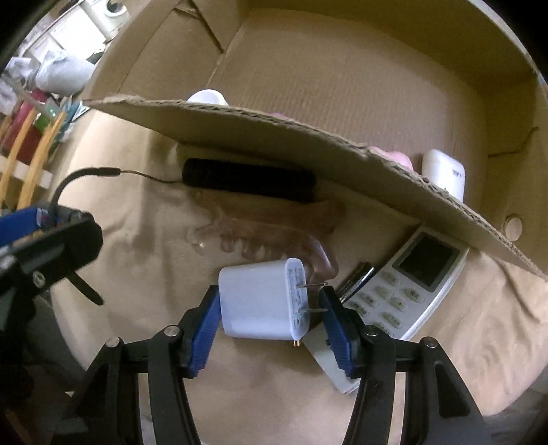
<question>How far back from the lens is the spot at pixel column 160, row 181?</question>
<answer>14.0 centimeters</answer>
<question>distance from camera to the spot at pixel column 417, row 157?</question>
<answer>13.2 centimeters</answer>
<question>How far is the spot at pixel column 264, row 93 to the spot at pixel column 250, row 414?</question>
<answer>25.0 centimeters</answer>
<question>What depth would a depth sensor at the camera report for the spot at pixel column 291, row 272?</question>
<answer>10.3 centimeters</answer>
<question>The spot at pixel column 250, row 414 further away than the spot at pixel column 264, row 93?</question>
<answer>no</answer>
